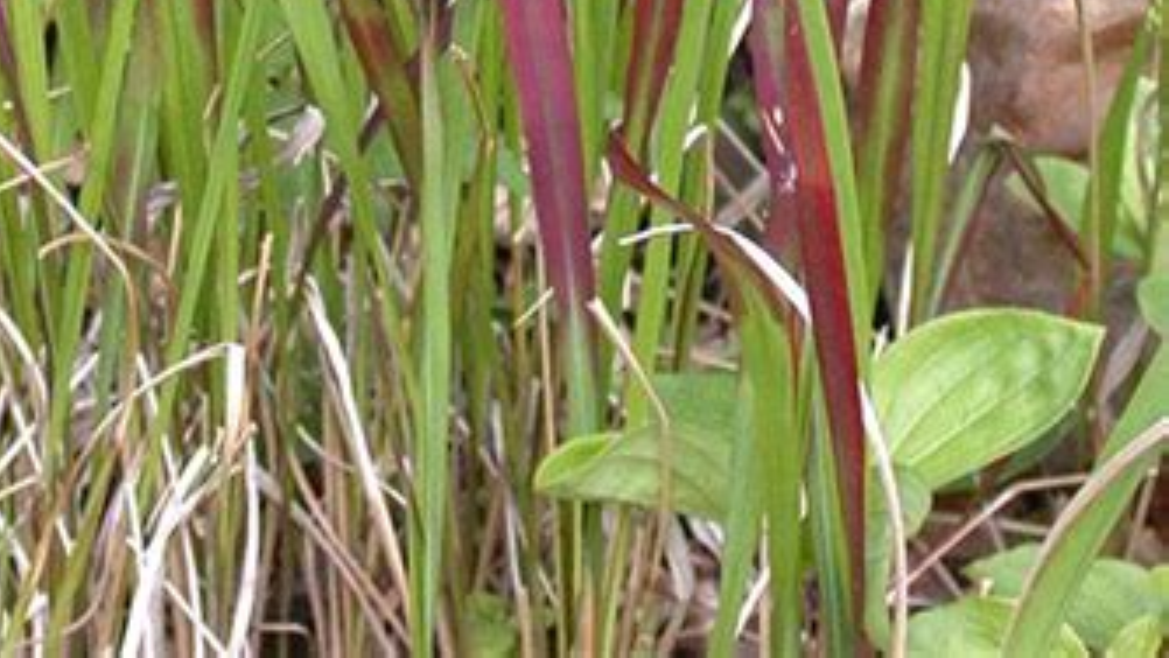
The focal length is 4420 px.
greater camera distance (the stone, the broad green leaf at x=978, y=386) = stone
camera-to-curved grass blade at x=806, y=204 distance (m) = 1.3
